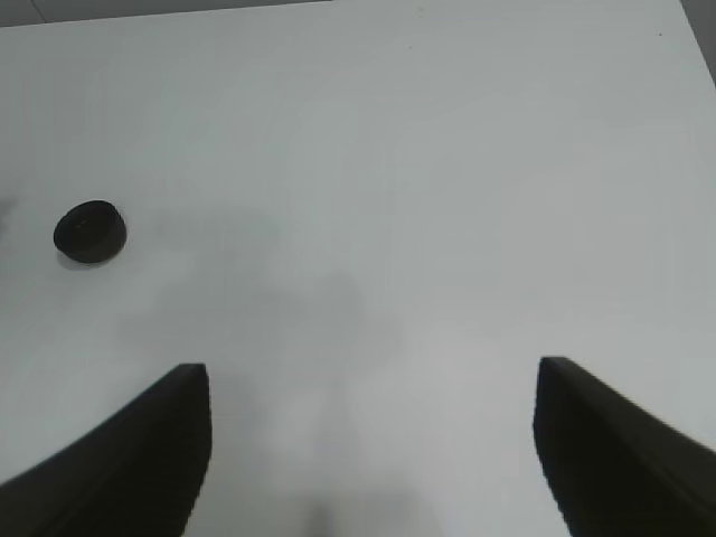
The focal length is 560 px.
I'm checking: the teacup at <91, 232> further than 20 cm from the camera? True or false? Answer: true
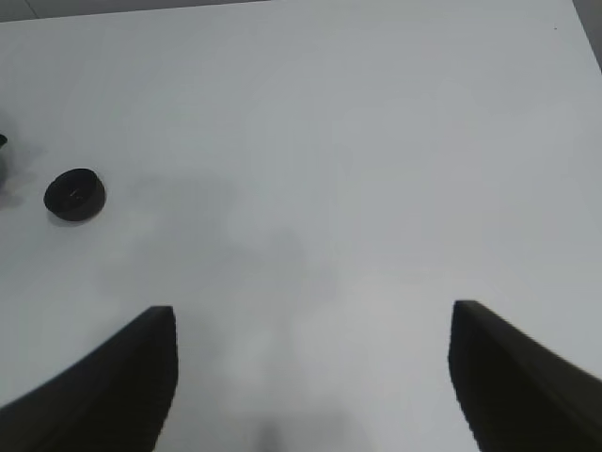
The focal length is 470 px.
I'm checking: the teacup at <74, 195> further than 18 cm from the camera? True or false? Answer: true
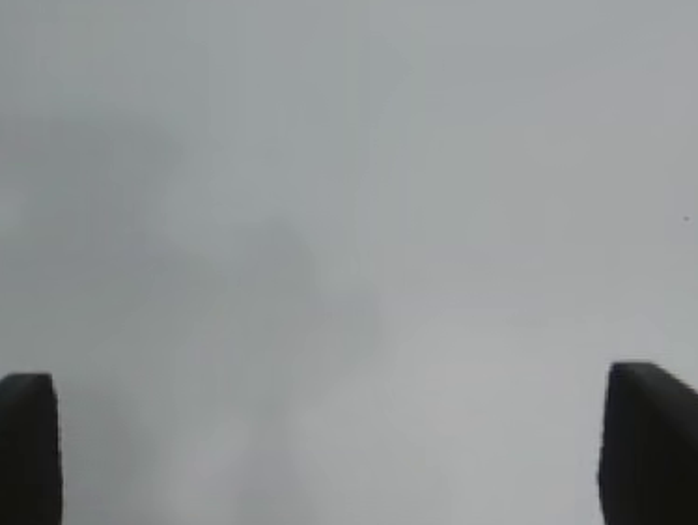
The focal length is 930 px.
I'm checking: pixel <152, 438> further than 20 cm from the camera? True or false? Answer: true
